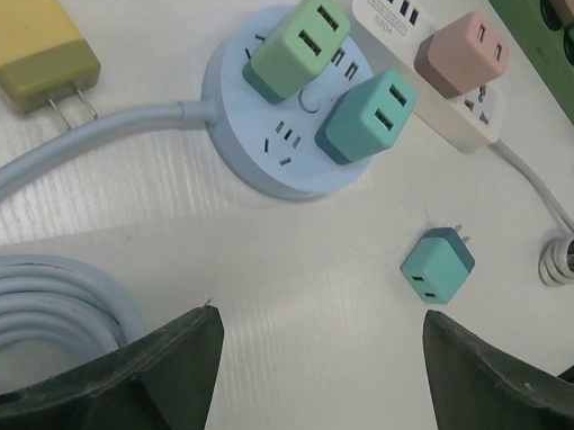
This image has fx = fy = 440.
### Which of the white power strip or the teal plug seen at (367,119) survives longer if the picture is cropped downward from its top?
The teal plug.

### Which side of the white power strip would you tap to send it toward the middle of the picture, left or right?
Right.

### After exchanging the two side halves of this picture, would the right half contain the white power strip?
No.

